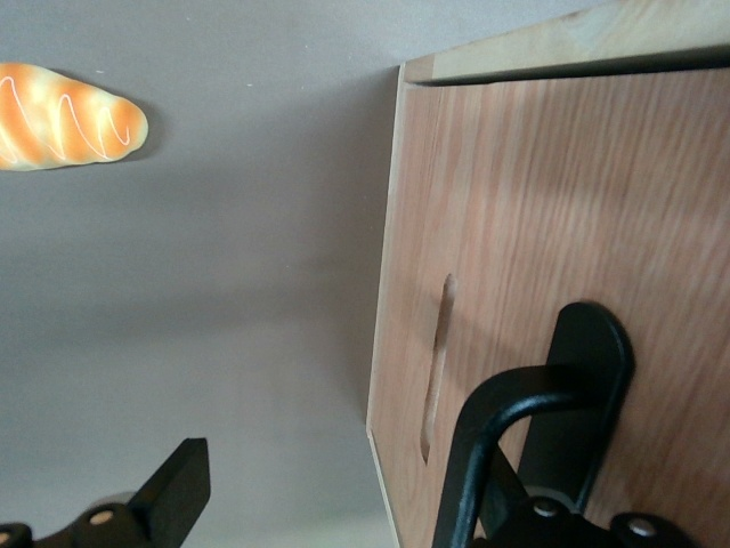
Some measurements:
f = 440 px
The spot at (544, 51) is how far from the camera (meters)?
Roughly 0.143 meters from the viewpoint.

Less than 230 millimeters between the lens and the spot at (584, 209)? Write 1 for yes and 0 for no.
1

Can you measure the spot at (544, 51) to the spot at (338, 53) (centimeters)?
Around 20.9 centimeters, point to point.

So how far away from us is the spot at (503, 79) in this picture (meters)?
It's roughly 0.183 meters from the lens.

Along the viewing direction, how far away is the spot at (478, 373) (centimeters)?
19.9 centimeters.

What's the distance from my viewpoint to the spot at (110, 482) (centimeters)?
I'd estimate 41.9 centimeters.

